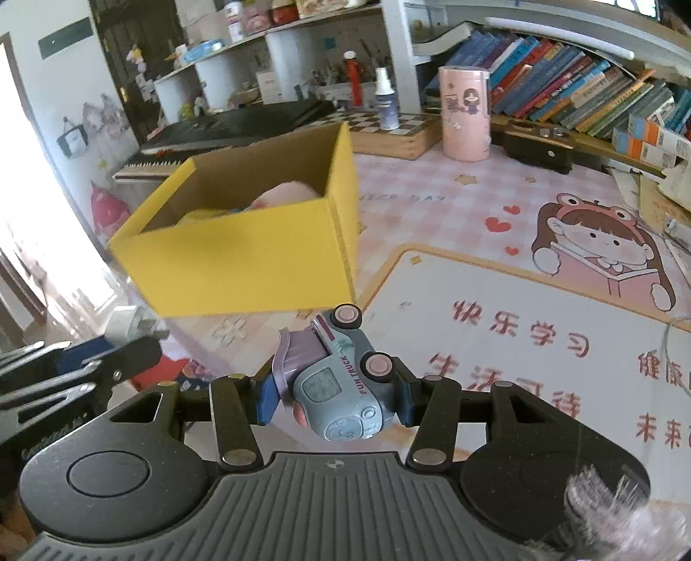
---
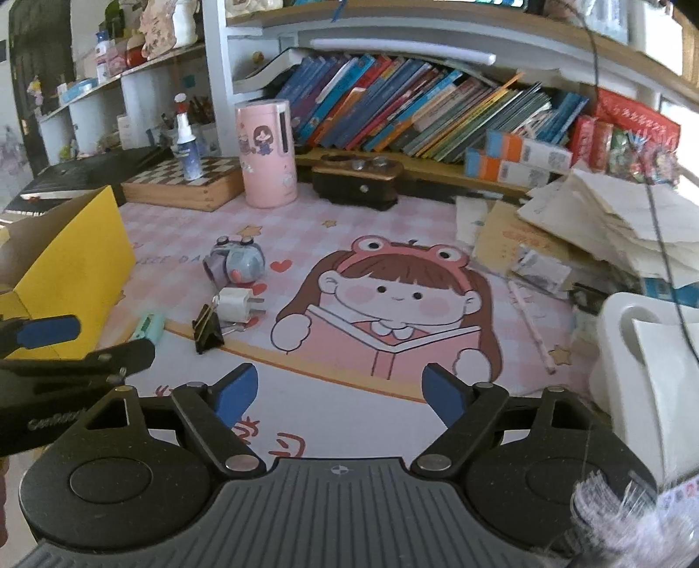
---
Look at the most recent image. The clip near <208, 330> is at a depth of 26 cm.
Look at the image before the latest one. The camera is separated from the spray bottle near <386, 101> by 48 cm.
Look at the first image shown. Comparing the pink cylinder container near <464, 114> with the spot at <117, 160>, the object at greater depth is the spot at <117, 160>.
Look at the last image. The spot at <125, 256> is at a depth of 35 cm.
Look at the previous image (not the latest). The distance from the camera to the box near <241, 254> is 26 cm.
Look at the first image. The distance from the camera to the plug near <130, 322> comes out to 16 cm.
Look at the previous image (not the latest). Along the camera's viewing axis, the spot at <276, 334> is 30 cm out.
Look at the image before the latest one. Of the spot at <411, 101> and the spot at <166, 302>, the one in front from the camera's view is the spot at <166, 302>.
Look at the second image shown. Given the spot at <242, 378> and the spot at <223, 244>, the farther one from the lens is the spot at <223, 244>.
